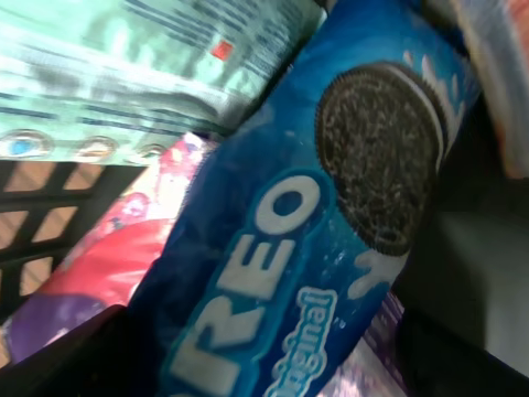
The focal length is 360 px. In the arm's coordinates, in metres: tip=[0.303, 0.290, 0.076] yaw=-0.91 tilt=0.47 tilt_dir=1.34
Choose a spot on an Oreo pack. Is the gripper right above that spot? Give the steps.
Oreo pack: at (270, 254)
Going straight down, the gripper lands at: (258, 325)
Gap right in the picture ≈ 0.006 m
Gap up in the picture ≈ 0.023 m
Picture right, in the arm's axes = (cos(yaw), sin(yaw)) = (cos(-0.91), sin(-0.91)) = (0.614, -0.790)
Picture up, in the arm's axes = (-sin(yaw), cos(yaw)) = (0.790, 0.614)
Move = gap right * picture right + gap up * picture up = 0.006 * (0.614, -0.790) + 0.023 * (0.790, 0.614) = (0.022, 0.009) m
Target = tip + move = (0.303, 0.290) + (0.022, 0.009) = (0.325, 0.299) m
Length of the move = sqrt(0.022^2 + 0.009^2) = 0.024 m
Lined up (within 0.02 m)? 0.024 >= 0.02, so no
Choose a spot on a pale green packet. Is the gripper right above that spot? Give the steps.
Pale green packet: at (105, 66)
Going straight down, the gripper lands at: (258, 325)
Gap right in the picture ≈ -0.030 m
Gap up in the picture ≈ 0.065 m
Picture right, in the arm's axes = (cos(yaw), sin(yaw)) = (cos(-0.91), sin(-0.91)) = (0.614, -0.790)
Picture up, in the arm's axes = (-sin(yaw), cos(yaw)) = (0.790, 0.614)
Move = gap right * picture right + gap up * picture up = -0.030 * (0.614, -0.790) + 0.065 * (0.790, 0.614) = (0.033, 0.064) m
Target = tip + move = (0.303, 0.290) + (0.033, 0.064) = (0.336, 0.354) m
Length of the move = sqrt(0.033^2 + 0.064^2) = 0.072 m
Lined up (within 0.02 m)? 0.072 >= 0.02, so no
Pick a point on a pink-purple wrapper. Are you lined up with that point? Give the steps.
Pink-purple wrapper: at (95, 275)
Going straight down, the gripper lands at: (258, 325)
Gap right in the picture ≈ -0.059 m
Gap up in the picture ≈ 0.005 m
Picture right, in the arm's axes = (cos(yaw), sin(yaw)) = (cos(-0.91), sin(-0.91)) = (0.614, -0.790)
Picture up, in the arm's axes = (-sin(yaw), cos(yaw)) = (0.790, 0.614)
Move = gap right * picture right + gap up * picture up = -0.059 * (0.614, -0.790) + 0.005 * (0.790, 0.614) = (-0.032, 0.050) m
Target = tip + move = (0.303, 0.290) + (-0.032, 0.050) = (0.271, 0.340) m
Length of the move = sqrt((-0.032)^2 + 0.050^2) = 0.059 m
Lined up (within 0.02 m)? 0.059 >= 0.02, so no
